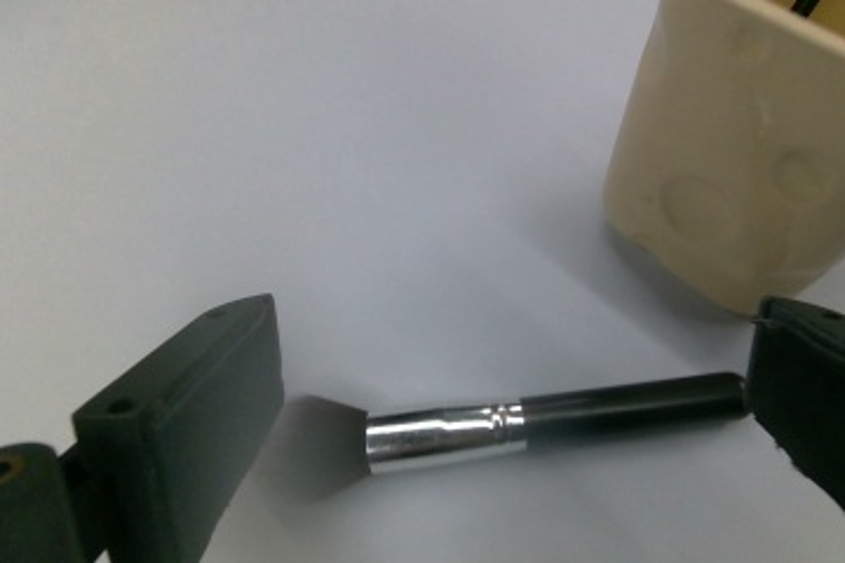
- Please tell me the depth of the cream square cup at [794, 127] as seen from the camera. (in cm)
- about 12 cm
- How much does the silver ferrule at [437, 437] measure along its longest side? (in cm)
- about 5 cm
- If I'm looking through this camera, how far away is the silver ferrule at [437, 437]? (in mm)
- about 162 mm
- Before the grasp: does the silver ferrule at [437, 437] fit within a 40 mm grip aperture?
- yes
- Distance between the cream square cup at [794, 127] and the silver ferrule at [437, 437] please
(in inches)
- about 5 in
